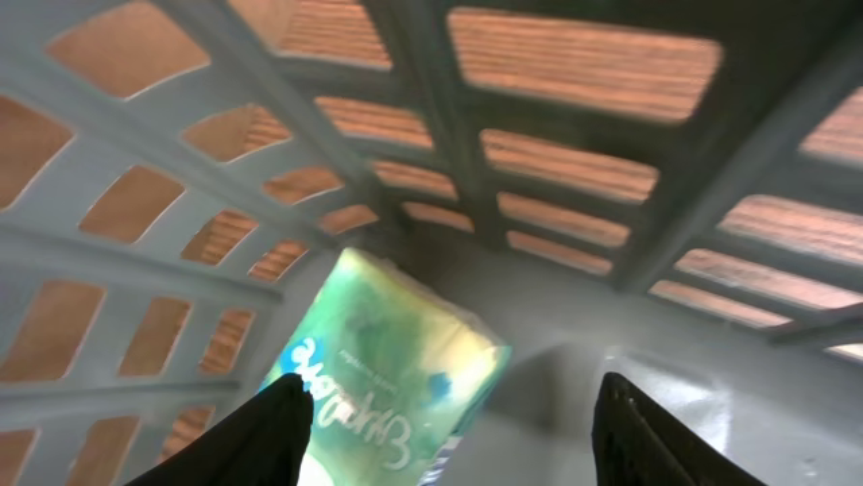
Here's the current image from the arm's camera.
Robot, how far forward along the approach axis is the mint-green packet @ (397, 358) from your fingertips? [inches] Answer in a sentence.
Along the tool axis, the mint-green packet @ (397, 358) sits beyond the tool tip by 0.7 inches.
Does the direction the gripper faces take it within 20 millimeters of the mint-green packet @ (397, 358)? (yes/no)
yes
